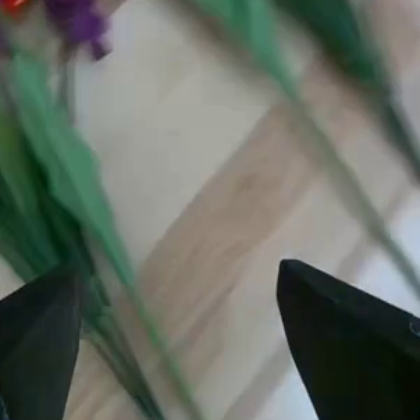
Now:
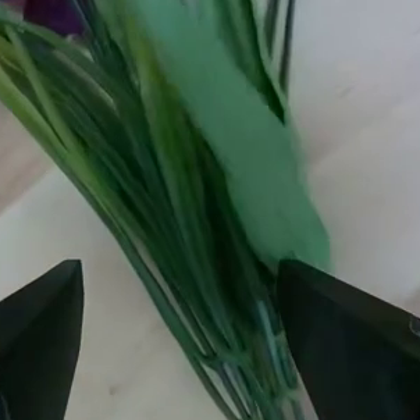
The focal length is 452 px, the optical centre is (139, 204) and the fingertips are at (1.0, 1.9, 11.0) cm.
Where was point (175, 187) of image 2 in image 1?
[22, 201]
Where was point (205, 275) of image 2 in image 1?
[48, 251]
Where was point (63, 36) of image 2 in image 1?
out of view
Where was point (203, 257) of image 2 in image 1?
[46, 241]
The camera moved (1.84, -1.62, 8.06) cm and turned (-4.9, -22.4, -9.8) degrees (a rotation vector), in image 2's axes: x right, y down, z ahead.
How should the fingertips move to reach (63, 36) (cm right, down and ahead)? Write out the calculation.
Match in image 1: out of view, so can't triangulate
Depth by eye ≈ 11.3 cm
Right of the camera = (x − centre x) × depth / focal length = (63 − 139) × 11.3 / 452 = -1.9 cm
Down from the camera = (y − centre y) × depth / focal length = (36 − 204) × 11.3 / 452 = -4.2 cm
Offset = (right, down, depth) − fingertips = (-1.9, -4.2, 11.3) − (1.0, 1.9, 11.0) = (-2.9, -6.1, 0.3) cm
Between the fingers? no
